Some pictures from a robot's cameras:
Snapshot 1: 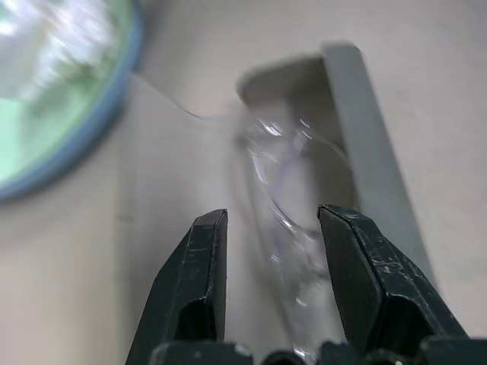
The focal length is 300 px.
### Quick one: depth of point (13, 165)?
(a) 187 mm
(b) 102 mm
(a)

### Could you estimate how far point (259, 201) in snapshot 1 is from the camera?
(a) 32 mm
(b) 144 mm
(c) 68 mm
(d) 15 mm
(b)

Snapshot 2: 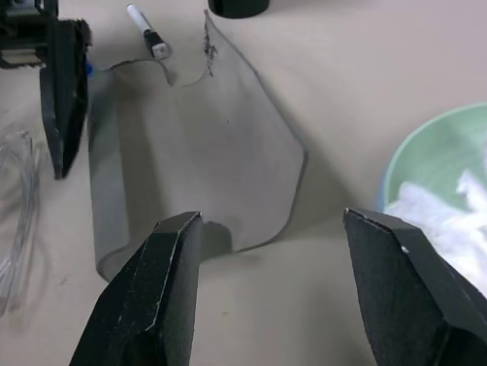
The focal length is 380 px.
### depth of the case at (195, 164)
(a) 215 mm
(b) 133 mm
(a)

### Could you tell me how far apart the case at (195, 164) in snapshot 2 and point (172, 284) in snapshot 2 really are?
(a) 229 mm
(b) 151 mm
(b)

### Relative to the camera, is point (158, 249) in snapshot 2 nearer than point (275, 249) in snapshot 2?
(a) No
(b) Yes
(b)

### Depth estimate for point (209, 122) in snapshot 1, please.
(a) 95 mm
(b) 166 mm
(b)

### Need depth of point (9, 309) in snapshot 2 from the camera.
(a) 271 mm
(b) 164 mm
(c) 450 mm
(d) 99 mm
(b)

